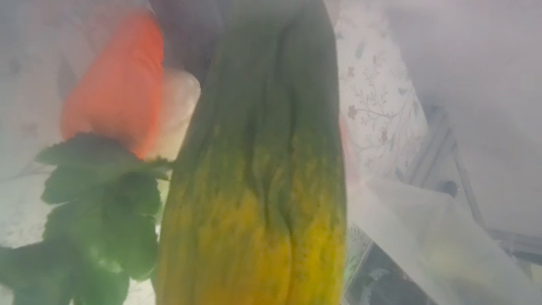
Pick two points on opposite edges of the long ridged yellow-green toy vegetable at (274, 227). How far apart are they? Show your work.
Real size ≈ 4.2 cm
Edge pixels: (161, 221), (346, 231)
Size in the image = sqrt((346 - 161)^2 + (231 - 221)^2) = 185 px
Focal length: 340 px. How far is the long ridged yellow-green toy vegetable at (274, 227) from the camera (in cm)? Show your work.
Distance from the camera = focal length * real size / size in the image = 340 * 4.2 / 185 = 7.7 cm
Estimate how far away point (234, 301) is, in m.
0.07
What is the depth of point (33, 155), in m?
0.22
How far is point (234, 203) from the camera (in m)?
0.07
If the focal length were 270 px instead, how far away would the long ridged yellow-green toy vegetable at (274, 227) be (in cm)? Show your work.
Distance from the camera = focal length * real size / size in the image = 270 * 4.2 / 185 = 6.1 cm
